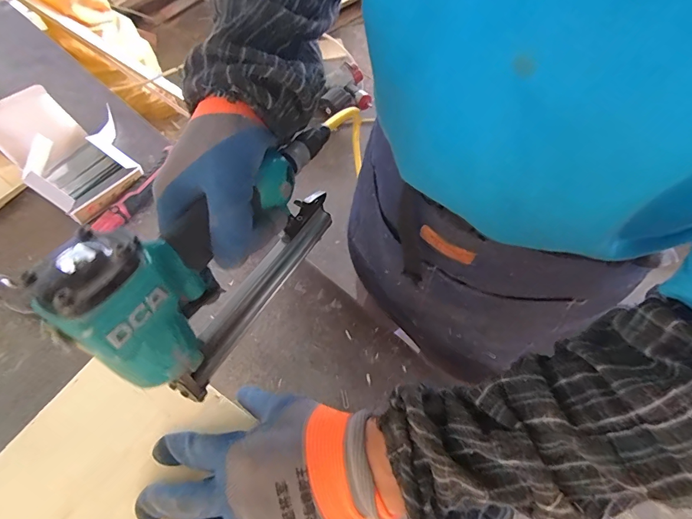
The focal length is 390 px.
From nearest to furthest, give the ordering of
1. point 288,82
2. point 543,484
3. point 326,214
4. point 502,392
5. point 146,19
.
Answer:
1. point 543,484
2. point 502,392
3. point 288,82
4. point 326,214
5. point 146,19

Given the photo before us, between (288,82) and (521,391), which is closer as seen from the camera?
(521,391)

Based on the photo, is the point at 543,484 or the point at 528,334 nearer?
the point at 543,484

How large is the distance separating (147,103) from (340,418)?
1.777 m

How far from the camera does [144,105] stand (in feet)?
5.414

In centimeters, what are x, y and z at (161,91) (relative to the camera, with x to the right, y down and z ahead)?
(-79.8, -72.4, 168.3)

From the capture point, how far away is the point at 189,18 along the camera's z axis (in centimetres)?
220.7

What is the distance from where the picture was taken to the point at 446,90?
26.0 cm

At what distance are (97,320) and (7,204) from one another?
22.51 inches

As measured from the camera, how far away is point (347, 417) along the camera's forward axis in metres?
0.305

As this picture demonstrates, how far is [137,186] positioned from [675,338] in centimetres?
64.9

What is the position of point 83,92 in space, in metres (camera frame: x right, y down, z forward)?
(-0.502, -0.318, 0.740)

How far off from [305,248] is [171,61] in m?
2.257

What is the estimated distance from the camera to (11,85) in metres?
0.711

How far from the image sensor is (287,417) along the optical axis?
0.308 meters

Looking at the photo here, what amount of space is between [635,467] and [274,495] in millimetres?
215

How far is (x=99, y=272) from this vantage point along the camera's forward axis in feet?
0.660

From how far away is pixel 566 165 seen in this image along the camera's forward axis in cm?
23.3

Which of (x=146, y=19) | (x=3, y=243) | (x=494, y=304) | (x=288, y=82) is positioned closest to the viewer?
(x=288, y=82)

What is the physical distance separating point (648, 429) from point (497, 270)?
20.6 cm

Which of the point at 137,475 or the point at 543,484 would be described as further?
the point at 137,475

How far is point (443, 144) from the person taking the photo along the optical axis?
0.288 m

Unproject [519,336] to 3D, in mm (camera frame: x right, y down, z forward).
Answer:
(221, 98, 510)
